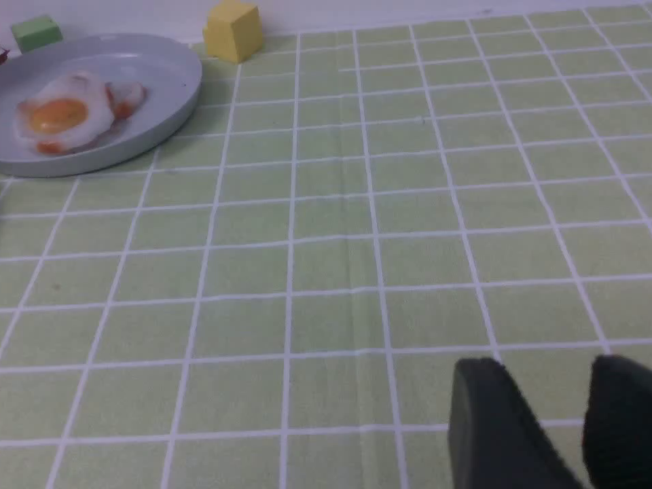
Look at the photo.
[request] Check whether the distance from the camera to pixel (336, 43) is below 27 inches. True or false?
[reply] True
[request] Where in the image can you see an egg?
[reply] (60, 115)
[request] What's the depth of pixel (543, 405) in this frame? Measure in inches. Answer in a sentence.
[reply] The range from the camera to pixel (543, 405) is 10.3 inches.
